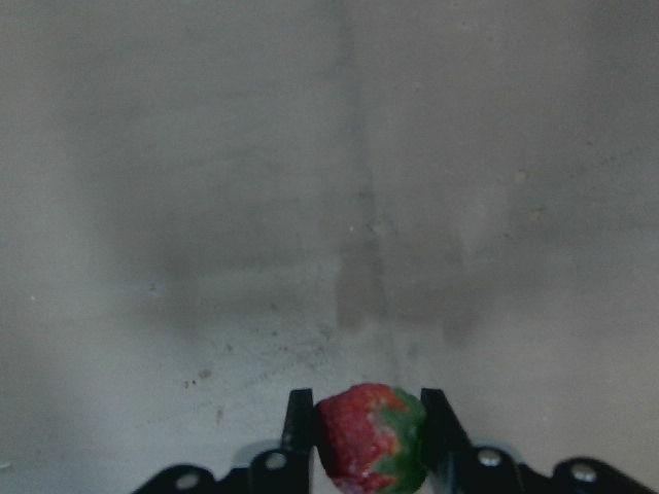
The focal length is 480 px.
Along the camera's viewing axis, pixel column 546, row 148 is 16 centimeters out.
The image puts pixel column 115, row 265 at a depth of 18 centimeters.
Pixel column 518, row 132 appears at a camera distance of 16 centimeters.
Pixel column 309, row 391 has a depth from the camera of 16 centimeters.
